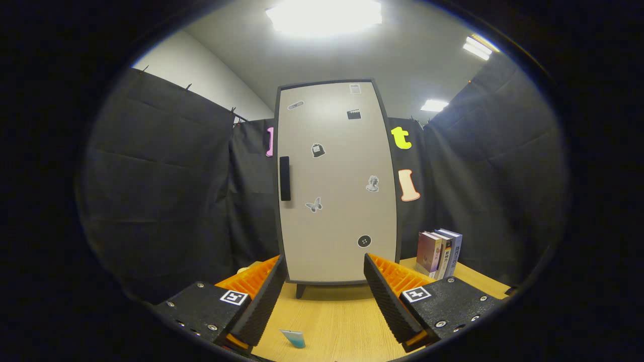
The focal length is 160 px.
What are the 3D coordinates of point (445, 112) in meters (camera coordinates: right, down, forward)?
(1.042, -0.755, 1.024)

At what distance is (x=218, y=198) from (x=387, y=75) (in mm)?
2466

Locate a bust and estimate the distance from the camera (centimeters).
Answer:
(373,184), 47.8 centimeters

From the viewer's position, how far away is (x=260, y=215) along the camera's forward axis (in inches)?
41.93

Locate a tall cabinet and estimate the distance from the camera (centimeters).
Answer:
(334, 185), 48.0 centimeters

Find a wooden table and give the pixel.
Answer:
(337,316)

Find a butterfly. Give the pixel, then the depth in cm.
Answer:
[315, 205], 47.7 cm

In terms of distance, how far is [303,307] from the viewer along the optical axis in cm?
38.7

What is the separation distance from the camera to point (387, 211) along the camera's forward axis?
47.3cm

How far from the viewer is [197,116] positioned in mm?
851

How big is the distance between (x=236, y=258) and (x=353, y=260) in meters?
0.984

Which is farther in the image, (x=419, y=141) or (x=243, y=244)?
(x=419, y=141)

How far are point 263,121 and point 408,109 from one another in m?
2.319

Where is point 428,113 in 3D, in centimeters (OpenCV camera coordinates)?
(167.5, -139.2, 207.5)

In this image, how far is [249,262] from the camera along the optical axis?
998 millimetres

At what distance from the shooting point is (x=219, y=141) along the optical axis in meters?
1.085

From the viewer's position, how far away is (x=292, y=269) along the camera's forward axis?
18.32 inches

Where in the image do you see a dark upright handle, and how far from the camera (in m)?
(285,179), 0.455 m

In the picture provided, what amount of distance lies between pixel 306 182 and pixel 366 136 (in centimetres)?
24.8

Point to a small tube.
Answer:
(295,339)

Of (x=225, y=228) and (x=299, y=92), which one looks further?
(x=225, y=228)

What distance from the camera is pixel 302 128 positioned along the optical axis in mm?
492

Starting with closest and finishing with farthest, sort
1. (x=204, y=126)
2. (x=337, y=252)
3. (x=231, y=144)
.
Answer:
(x=337, y=252) → (x=204, y=126) → (x=231, y=144)
